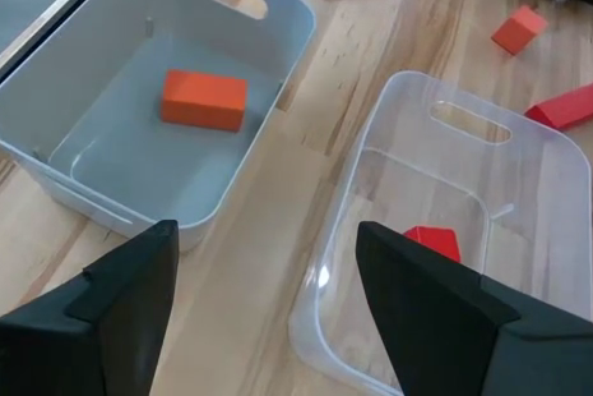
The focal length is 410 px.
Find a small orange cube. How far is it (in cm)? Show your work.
Pixel: (204, 96)
Edge pixels: (163, 94), (246, 106)
Span in pixels = √((246 − 163)² + (106 − 94)²) = 84 px
Real span ≈ 6.1 cm
Distance from the camera = focal length × real span / span in pixels = 410 × 6.1 / 84 = 29.8 cm
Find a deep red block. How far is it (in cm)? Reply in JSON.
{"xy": [434, 236], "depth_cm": 28.0}
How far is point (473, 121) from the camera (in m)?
0.31
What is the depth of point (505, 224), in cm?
33.2
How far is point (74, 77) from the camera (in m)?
0.28
